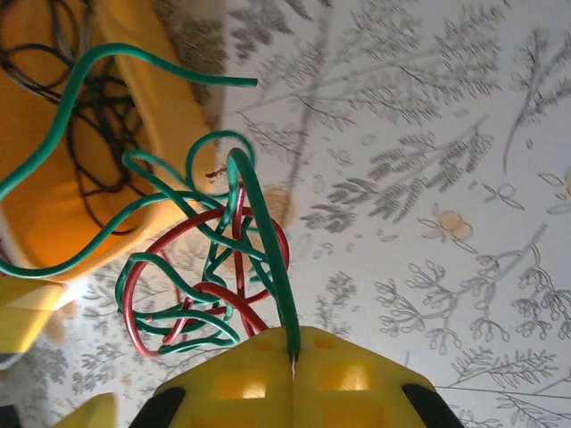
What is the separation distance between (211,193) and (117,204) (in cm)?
9.5

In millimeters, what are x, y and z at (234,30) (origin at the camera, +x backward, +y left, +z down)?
(-216, 34, -114)

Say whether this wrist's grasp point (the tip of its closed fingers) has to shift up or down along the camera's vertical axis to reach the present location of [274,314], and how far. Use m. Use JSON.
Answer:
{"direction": "down", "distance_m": 0.034}

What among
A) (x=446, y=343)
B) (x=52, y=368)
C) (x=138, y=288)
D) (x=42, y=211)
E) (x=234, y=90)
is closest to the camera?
(x=446, y=343)

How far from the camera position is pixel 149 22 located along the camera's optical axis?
0.712 feet

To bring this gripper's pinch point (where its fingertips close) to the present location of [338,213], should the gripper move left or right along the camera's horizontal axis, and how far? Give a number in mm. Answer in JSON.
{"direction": "right", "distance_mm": 29}

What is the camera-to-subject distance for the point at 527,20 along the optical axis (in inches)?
6.07

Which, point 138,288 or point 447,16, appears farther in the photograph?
point 138,288

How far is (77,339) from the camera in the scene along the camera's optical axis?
346mm

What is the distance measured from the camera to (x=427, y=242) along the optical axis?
18.8cm

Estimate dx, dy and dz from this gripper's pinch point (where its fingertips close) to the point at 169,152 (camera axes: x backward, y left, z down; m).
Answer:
(-0.086, 0.063, -0.067)

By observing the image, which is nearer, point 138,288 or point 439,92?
point 439,92

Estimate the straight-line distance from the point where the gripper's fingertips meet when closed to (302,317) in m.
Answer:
0.141

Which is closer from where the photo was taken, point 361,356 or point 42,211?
point 361,356

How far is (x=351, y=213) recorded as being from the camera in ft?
0.669

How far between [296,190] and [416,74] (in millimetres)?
92

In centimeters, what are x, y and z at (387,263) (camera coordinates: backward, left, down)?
(-20.0, -5.7, 2.9)

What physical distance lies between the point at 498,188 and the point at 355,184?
0.072 metres

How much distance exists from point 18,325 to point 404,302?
0.710ft

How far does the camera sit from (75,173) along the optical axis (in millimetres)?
291

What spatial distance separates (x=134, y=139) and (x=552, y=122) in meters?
0.255

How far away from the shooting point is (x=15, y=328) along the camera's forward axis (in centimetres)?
19.0

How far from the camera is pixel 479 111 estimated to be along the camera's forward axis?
0.550 ft

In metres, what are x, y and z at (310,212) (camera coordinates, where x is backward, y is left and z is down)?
(-0.215, -0.013, -0.001)

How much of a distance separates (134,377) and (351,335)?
22.0cm

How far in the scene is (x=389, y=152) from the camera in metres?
0.189

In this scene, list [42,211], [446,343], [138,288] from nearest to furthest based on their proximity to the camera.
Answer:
[446,343] < [42,211] < [138,288]
